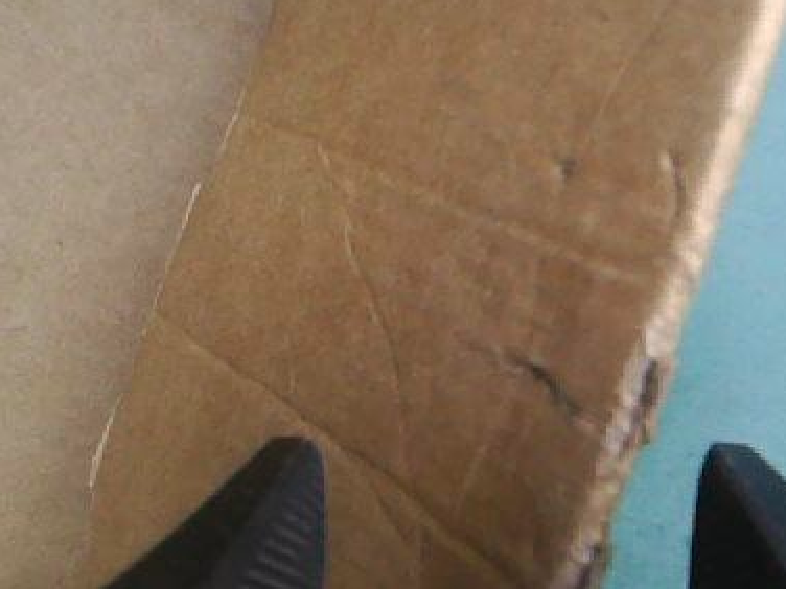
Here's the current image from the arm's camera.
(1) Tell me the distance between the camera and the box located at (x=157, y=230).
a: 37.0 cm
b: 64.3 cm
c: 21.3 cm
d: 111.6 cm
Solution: c
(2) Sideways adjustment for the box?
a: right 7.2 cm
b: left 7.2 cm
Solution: b
